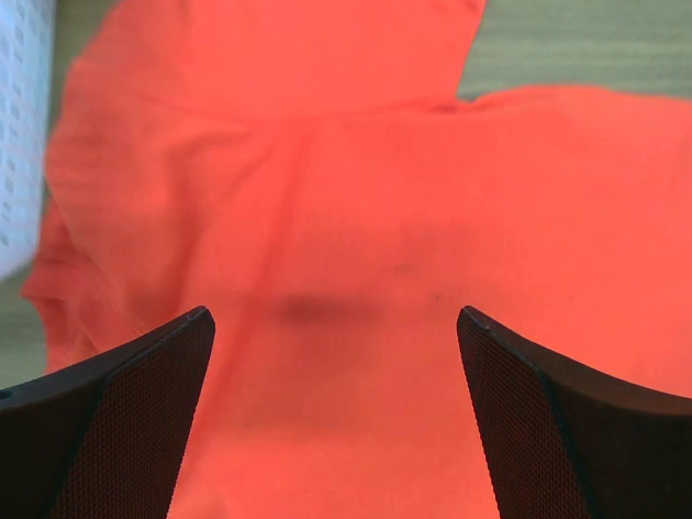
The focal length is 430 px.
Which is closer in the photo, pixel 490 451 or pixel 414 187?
pixel 490 451

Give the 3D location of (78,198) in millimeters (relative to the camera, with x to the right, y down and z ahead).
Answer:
(-142, -32, 228)

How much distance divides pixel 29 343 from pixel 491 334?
238 mm

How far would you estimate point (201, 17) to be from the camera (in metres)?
0.231

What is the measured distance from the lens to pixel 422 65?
0.790 feet

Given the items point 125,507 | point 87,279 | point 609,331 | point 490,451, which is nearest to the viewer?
point 125,507

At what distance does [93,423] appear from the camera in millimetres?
82

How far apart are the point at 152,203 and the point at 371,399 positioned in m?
0.162

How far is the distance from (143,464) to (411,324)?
0.167 metres

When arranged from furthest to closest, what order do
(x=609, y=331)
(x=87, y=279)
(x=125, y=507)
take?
(x=609, y=331) → (x=87, y=279) → (x=125, y=507)

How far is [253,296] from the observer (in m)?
0.236

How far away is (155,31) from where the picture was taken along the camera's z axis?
0.229 metres

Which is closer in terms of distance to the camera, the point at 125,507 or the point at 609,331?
the point at 125,507

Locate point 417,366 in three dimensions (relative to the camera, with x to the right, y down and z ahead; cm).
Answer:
(4.1, 6.1, 24.5)

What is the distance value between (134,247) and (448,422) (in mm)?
201

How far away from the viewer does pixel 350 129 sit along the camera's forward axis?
0.238 metres

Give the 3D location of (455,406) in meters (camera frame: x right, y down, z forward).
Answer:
(0.063, 0.085, 0.247)

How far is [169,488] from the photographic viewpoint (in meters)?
0.115

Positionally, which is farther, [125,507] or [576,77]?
[576,77]

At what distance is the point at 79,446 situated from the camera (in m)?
0.078

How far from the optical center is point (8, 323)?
22.7 cm

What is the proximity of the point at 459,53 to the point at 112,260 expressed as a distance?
0.223 m

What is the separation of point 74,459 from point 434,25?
254 mm
